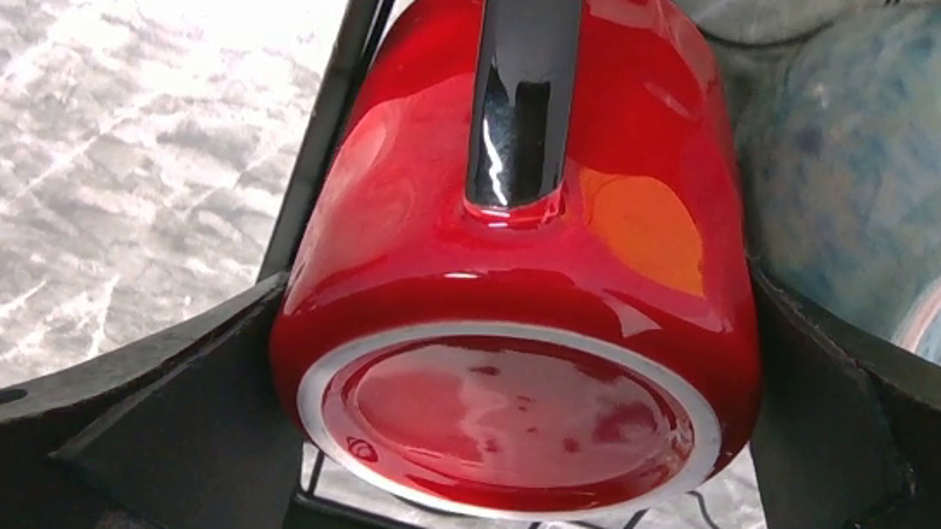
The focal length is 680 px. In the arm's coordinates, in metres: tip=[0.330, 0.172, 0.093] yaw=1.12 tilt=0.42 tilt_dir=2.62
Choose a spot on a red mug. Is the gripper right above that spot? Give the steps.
Red mug: pixel (516, 326)
Spot straight below the gripper: (526, 276)
Offset right in the picture ≈ 0.001 m
Offset up in the picture ≈ 0.026 m (measured in the arm's xy plane; from this camera angle, the point appears below the landing spot)
Picture right, in the arm's axes = (cos(yaw), sin(yaw)) = (cos(1.12), sin(1.12)) = (0.436, 0.900)
Picture up, in the arm's axes = (-sin(yaw), cos(yaw)) = (-0.900, 0.436)
Move = offset right × picture right + offset up × picture up = 0.001 × (0.436, 0.900) + 0.026 × (-0.900, 0.436) = (-0.023, 0.012) m
Goal = tip + move = (0.330, 0.172) + (-0.023, 0.012) = (0.307, 0.184) m
Length of the move = √((-0.023)² + 0.012²) = 0.026 m
Lined up (within 0.02 m)? 0.026 ≥ 0.02, so no
